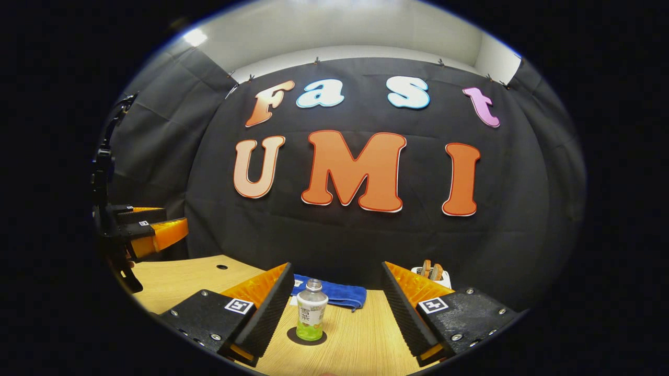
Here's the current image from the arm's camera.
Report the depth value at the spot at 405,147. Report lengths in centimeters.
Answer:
48.1 centimeters.
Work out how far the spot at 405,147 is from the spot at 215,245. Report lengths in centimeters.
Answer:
94.6 centimeters.
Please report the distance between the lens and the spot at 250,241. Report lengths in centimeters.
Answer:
59.6 centimeters.
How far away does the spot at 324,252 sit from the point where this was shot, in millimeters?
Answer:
520 millimeters.
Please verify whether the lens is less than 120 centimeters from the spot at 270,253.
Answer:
Yes.
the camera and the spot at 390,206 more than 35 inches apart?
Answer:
No.
